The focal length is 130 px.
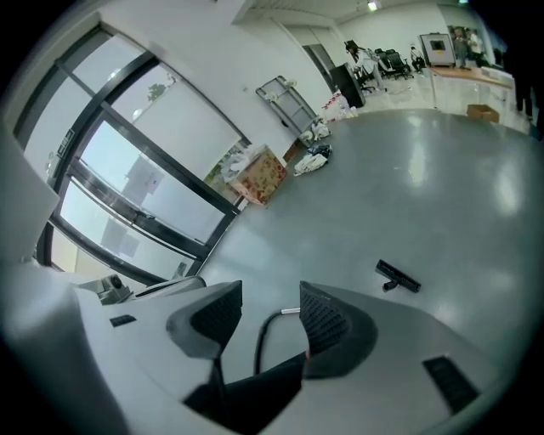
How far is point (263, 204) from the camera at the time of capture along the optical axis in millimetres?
1631

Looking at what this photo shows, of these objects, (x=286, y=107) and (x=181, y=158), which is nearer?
(x=181, y=158)

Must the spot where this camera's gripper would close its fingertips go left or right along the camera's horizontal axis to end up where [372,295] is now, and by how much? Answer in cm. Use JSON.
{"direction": "right", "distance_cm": 53.2}

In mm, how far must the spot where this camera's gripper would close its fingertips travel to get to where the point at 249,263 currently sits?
1186

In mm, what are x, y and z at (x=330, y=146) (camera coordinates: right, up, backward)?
(736, 918, -1429)

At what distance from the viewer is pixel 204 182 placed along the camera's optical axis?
1.579 meters

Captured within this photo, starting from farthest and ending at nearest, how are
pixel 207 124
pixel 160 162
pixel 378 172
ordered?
pixel 207 124
pixel 160 162
pixel 378 172

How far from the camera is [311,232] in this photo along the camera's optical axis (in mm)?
986

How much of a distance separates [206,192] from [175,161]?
0.553 m

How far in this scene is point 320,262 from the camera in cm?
80.7

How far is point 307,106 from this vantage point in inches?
65.24

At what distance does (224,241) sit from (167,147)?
1.444 metres

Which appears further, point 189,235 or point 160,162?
point 189,235

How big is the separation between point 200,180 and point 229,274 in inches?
47.95

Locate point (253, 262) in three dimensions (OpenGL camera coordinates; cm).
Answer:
(-17.5, -41.3, -118.9)

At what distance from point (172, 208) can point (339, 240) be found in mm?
1854

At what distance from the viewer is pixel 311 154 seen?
144.6 cm

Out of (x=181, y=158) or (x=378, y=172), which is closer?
(x=378, y=172)

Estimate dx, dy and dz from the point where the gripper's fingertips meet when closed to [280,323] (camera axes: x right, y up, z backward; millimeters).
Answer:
(66, -638, -609)

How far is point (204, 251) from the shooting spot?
1760 mm

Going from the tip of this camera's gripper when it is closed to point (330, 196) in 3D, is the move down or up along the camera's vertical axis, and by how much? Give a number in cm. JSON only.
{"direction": "up", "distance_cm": 24.7}

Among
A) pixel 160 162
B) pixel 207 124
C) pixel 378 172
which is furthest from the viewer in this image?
pixel 207 124

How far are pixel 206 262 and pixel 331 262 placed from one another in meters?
1.757

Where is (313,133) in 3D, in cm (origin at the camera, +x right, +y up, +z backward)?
(62.0, 128.6, -169.1)

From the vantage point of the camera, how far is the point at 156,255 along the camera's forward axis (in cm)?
137.0

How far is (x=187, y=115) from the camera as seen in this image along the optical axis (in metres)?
1.198

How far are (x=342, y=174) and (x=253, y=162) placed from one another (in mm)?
965
